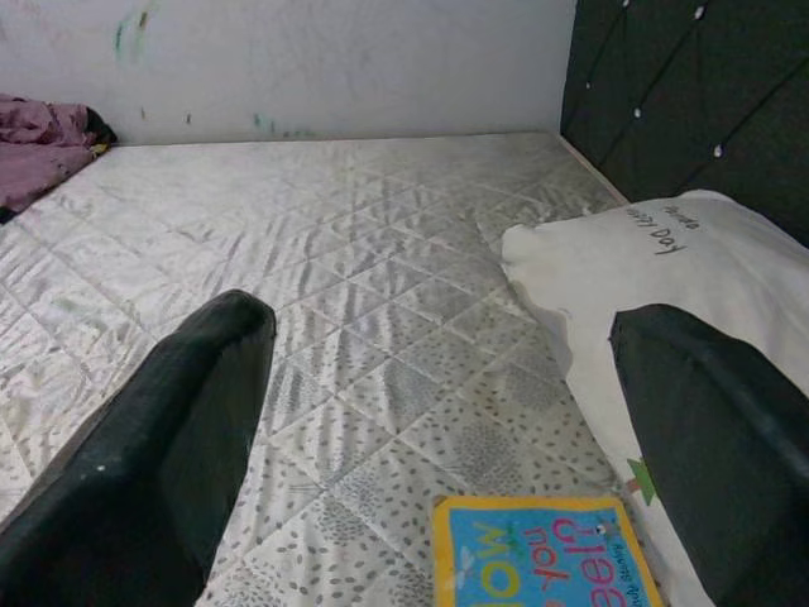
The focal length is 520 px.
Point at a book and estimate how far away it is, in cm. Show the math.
Location: (542, 551)
Edge pixels: (434, 551), (641, 551)
Apparent size = 641 - 434 = 207 px
Actual size ≈ 18.8 cm
Depth = focal length · actual size / apparent size = 520 · 18.8 / 207 = 47.2 cm
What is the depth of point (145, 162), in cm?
131.9
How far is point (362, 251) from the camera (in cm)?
91.9
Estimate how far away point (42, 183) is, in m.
1.161
